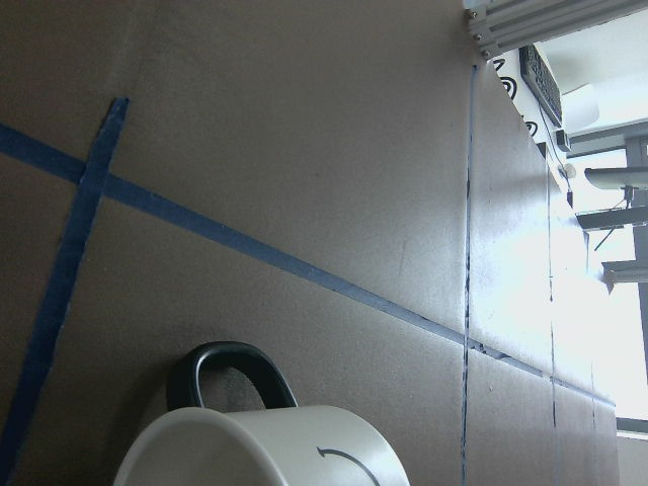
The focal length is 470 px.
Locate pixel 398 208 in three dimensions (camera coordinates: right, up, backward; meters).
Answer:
(0.062, 0.031, -0.394)

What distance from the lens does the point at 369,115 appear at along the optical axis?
14.48 inches

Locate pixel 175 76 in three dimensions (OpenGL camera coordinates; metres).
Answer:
(-0.071, 0.081, -0.225)

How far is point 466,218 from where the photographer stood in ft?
1.69

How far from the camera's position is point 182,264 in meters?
0.22

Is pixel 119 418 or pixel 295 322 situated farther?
pixel 295 322

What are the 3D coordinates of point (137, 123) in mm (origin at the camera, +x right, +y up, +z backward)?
(-82, 54, -206)

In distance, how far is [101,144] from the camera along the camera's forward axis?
0.19 metres

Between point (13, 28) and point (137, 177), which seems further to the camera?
point (137, 177)

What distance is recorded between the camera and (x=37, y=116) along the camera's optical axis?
6.85 inches

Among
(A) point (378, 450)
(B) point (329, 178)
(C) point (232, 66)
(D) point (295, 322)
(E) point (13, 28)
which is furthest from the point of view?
(B) point (329, 178)

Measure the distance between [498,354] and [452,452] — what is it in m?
0.17

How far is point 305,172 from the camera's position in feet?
0.98

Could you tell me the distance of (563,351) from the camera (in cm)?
83.5

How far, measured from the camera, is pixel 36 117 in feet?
0.57

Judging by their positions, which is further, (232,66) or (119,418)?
(232,66)

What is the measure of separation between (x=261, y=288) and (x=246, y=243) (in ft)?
0.09

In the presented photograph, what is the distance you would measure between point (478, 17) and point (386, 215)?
347mm

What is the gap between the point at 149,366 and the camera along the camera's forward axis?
0.20 m

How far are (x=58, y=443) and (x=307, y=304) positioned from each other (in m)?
0.15

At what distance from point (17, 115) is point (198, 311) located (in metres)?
0.11

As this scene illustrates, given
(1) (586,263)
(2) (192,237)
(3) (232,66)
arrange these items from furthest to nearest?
(1) (586,263)
(3) (232,66)
(2) (192,237)

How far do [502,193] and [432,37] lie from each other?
0.802 feet
